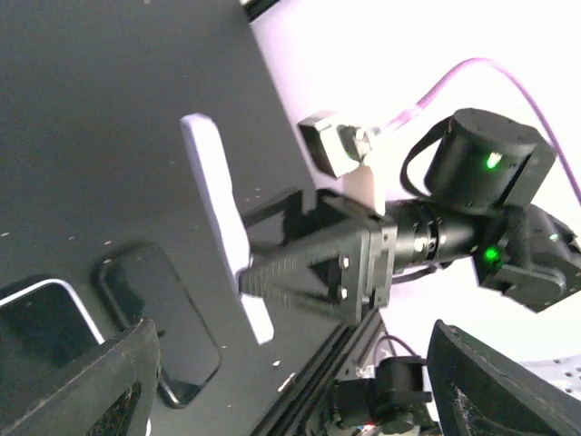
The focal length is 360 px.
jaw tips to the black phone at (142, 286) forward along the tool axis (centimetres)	20.3
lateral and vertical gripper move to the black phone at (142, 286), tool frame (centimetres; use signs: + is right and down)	[-14.5, 13.0]
